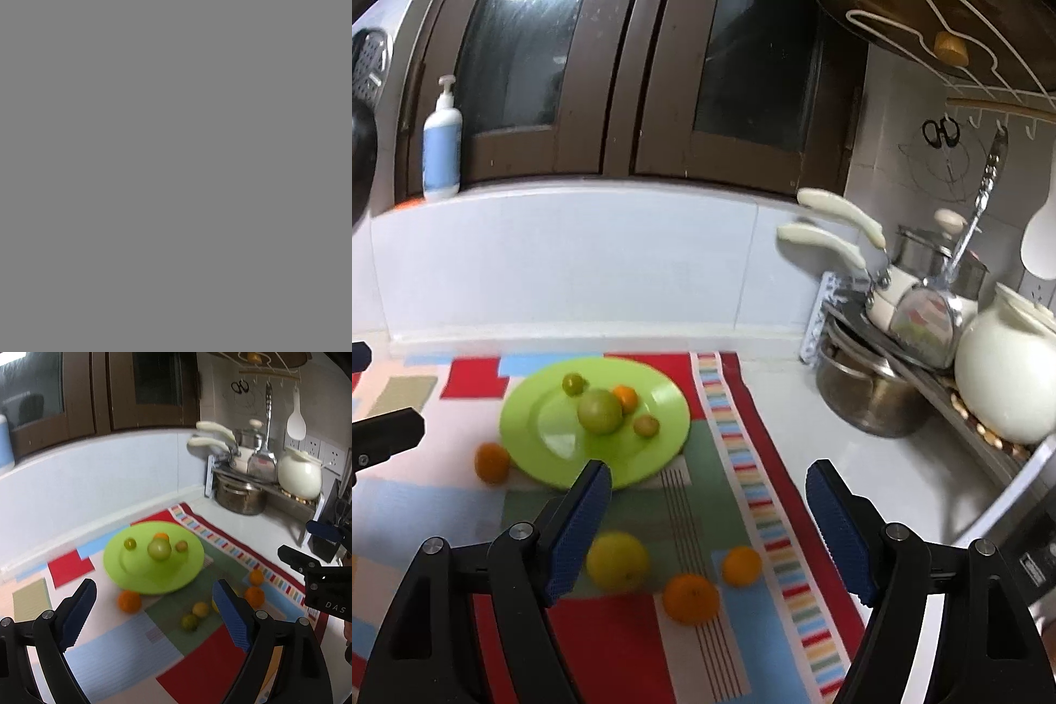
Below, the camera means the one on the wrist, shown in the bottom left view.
Q: Estimate, in the real 3D scene, the distance from the yellow fruit at column 200, row 609 to the orange at column 129, row 601.
a. 11.5 centimetres b. 3.6 centimetres c. 6.4 centimetres
A: a. 11.5 centimetres
Q: Planning a pinch grasp: is the orange at column 129, row 601 narrower than the 2.4 centimetres finger gap?
a. Yes b. No
A: b. No
Q: Find the depth of the yellow fruit at column 200, row 609.
a. 100.9 centimetres b. 24.1 centimetres c. 206.3 centimetres d. 49.3 centimetres
A: b. 24.1 centimetres
